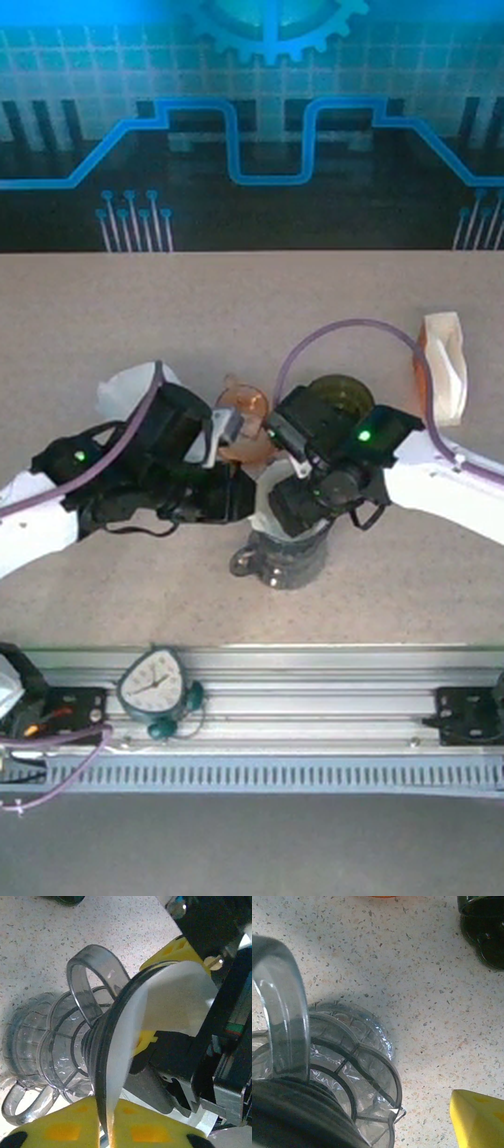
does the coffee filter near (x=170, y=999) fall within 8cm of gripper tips yes
